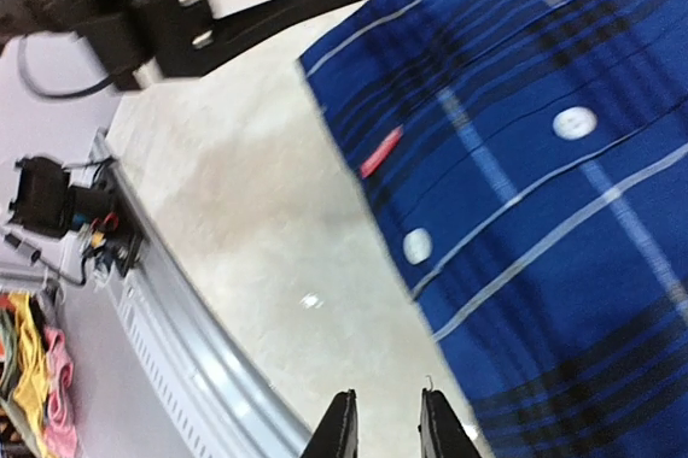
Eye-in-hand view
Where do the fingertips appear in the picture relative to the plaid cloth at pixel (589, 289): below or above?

below

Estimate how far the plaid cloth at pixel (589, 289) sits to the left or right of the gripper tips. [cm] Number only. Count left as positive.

-7.0

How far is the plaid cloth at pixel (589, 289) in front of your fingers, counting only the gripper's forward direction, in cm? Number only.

4.0

